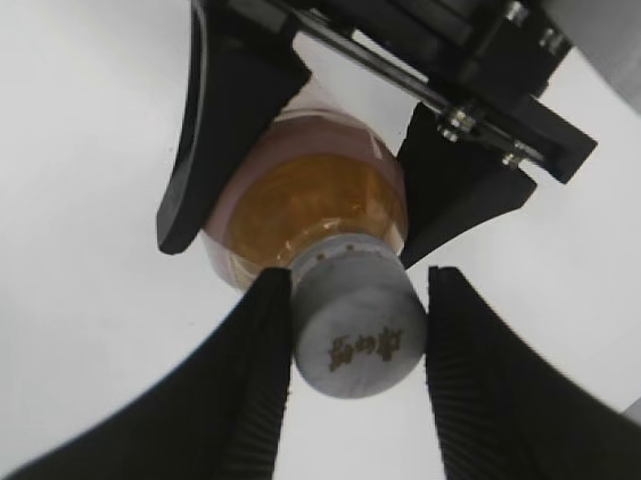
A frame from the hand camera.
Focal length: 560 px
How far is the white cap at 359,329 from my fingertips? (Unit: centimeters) 0.7 centimetres.
